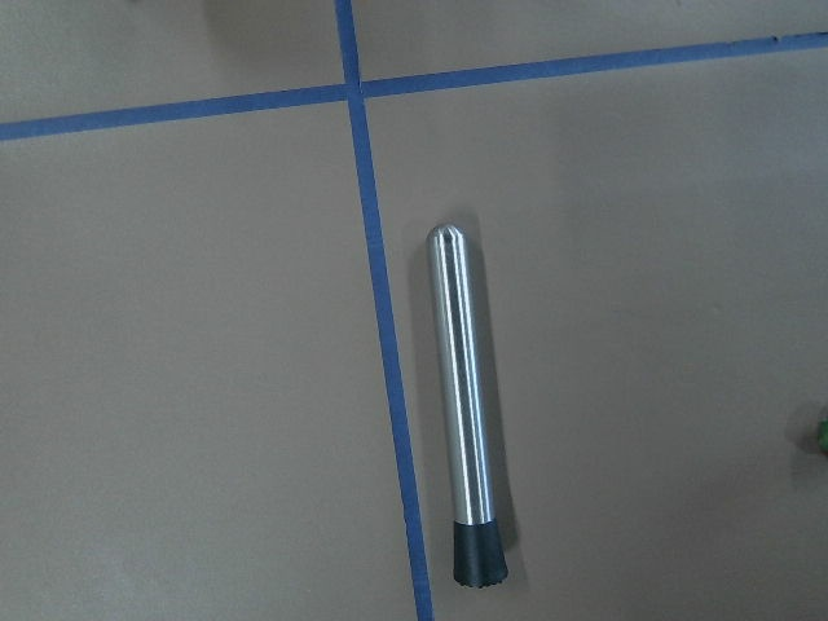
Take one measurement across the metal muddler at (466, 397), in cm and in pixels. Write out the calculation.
Real size ≈ 21.0 cm
Edge pixels: (453, 225), (481, 586)
Size in pixels = √((481 - 453)² + (586 - 225)²) = 362 px
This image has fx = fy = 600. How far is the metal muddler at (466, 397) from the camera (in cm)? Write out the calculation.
Depth = focal length · real size / size in pixels = 600 · 21.0 / 362 = 34.8 cm
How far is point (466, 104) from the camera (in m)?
0.363
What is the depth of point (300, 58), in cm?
35.7
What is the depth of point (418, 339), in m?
0.364
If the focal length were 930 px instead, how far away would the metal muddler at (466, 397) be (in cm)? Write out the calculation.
Depth = focal length · real size / size in pixels = 930 · 21.0 / 362 = 54.0 cm
